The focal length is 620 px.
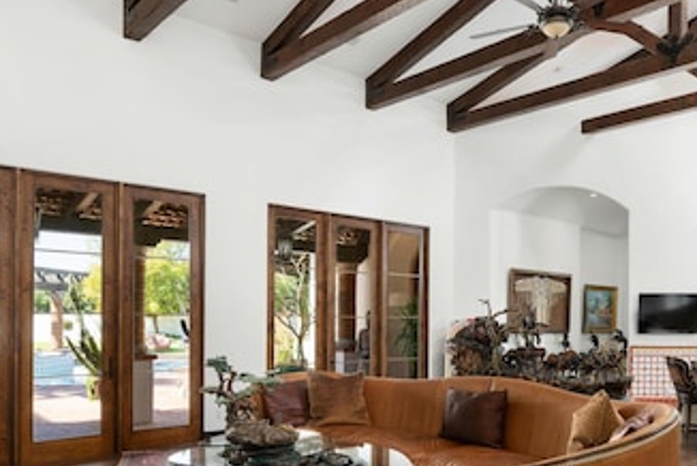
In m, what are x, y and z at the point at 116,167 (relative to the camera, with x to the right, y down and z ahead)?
(-2.10, -0.56, 6.42)

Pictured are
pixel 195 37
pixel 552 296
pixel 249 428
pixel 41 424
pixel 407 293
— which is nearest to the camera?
pixel 249 428

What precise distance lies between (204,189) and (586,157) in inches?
226

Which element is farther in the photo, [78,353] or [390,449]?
[78,353]

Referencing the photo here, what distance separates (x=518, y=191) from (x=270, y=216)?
12.6 feet

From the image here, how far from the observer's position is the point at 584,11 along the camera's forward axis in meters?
5.58

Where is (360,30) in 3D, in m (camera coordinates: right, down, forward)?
(0.17, -1.84, 6.14)

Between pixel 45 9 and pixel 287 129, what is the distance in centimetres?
244

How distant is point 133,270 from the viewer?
6416 millimetres

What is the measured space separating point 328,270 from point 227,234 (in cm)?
133

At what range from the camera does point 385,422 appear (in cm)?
503

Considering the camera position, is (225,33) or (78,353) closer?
(78,353)

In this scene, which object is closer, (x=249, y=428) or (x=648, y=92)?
(x=249, y=428)

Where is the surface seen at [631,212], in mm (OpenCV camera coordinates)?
(4496, -332, 9387)

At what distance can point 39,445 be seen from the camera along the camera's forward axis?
5743 millimetres

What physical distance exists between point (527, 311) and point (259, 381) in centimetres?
593

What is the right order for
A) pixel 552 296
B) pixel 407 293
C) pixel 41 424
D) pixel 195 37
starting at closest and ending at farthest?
pixel 41 424 < pixel 195 37 < pixel 407 293 < pixel 552 296

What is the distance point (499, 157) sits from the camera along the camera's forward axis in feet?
29.8

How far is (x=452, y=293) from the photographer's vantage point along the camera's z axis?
865cm

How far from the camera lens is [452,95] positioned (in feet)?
29.3

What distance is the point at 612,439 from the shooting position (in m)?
2.93

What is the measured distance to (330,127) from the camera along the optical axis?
7893mm

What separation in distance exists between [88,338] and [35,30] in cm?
270
